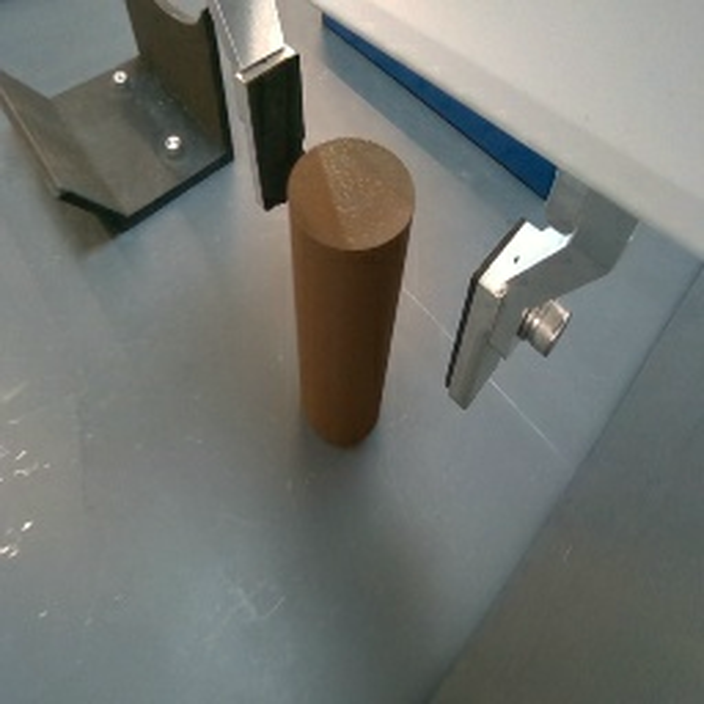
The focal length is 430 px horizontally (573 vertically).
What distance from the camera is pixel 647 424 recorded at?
0.635 ft

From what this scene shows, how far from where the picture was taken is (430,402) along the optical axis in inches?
8.60

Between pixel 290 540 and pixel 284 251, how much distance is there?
0.425ft

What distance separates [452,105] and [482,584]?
0.812 feet

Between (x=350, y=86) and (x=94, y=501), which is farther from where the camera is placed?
(x=350, y=86)

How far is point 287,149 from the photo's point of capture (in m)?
0.161

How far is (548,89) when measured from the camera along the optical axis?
0.216ft

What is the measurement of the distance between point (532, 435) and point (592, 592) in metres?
0.068

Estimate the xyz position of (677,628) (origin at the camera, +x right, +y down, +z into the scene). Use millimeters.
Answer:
(102, 63, 130)

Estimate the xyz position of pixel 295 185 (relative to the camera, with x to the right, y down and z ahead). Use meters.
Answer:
(-0.015, -0.039, 0.134)

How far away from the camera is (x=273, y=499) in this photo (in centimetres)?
19.5

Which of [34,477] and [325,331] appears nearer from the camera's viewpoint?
[325,331]

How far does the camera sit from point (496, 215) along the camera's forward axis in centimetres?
27.9

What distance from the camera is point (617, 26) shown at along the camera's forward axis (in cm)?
5.8

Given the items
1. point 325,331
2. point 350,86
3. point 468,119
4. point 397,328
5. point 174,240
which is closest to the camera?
point 325,331

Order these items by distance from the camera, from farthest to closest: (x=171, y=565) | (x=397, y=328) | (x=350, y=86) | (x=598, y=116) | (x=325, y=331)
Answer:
(x=350, y=86)
(x=397, y=328)
(x=171, y=565)
(x=325, y=331)
(x=598, y=116)

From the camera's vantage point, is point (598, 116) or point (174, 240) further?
point (174, 240)

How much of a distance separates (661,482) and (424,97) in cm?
25.2

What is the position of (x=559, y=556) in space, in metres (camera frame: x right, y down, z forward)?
(0.087, 0.062, 0.171)

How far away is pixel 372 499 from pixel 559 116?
0.502ft

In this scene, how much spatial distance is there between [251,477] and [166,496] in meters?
0.038

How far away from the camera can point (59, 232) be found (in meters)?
0.259

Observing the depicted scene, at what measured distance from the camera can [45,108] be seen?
0.284 meters
